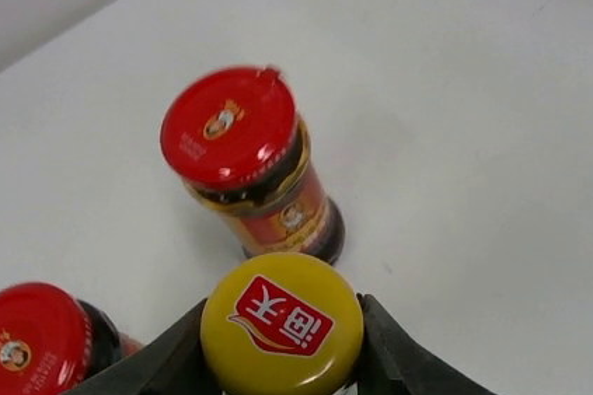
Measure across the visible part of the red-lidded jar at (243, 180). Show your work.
Physical size ≈ 5.7 cm
Opposite edges: (200, 200), (310, 151)
Size in the image = √((310 − 200)² + (200 − 151)²) = 120 px
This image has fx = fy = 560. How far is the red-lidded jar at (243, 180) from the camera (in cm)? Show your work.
Distance = focal length × physical size / size in the image = 560 × 5.7 / 120 = 26.6 cm
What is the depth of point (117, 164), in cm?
43.9
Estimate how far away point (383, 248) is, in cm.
35.0
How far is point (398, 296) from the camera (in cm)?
33.3
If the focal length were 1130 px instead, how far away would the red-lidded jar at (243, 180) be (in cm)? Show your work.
Distance = focal length × physical size / size in the image = 1130 × 5.7 / 120 = 53.7 cm
